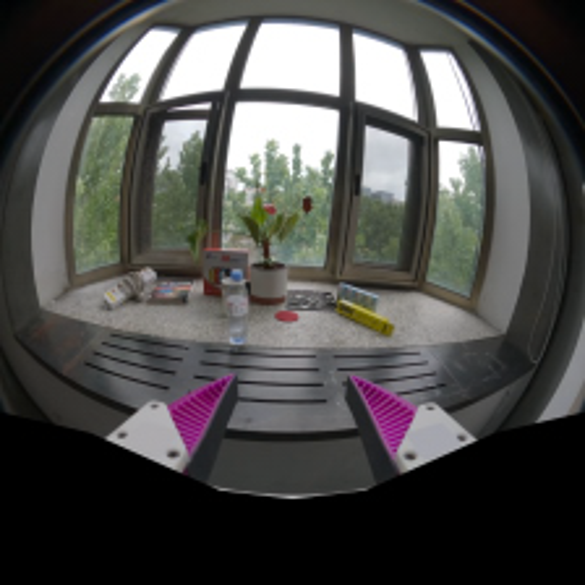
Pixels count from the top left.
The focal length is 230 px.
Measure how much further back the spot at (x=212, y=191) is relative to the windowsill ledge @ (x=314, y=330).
~30.6 centimeters
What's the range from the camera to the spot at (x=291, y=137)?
~109.2 centimeters
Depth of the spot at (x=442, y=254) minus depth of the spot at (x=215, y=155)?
~25.7 centimeters
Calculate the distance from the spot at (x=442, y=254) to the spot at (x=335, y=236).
~74.5 centimeters
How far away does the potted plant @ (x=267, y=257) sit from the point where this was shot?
~98.1 centimeters
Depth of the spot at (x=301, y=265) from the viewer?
~138.0 centimeters
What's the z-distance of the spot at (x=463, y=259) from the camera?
~112.1 centimeters
